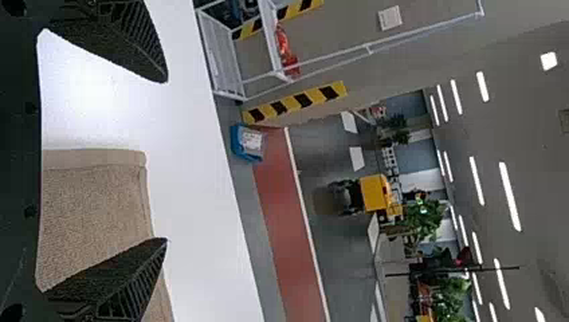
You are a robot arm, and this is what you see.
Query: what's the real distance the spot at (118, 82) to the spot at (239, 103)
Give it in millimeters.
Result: The 3D distance between the spot at (118, 82) and the spot at (239, 103) comes to 1918 millimeters.
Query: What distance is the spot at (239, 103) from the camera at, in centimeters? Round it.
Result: The spot at (239, 103) sits 219 centimeters from the camera.
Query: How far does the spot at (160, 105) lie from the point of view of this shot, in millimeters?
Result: The camera sees the spot at (160, 105) at a depth of 352 millimeters.
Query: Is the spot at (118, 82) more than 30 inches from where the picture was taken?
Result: No
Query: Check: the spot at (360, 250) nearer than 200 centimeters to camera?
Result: No
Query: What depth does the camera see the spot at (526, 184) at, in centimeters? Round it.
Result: The depth of the spot at (526, 184) is 435 centimeters.
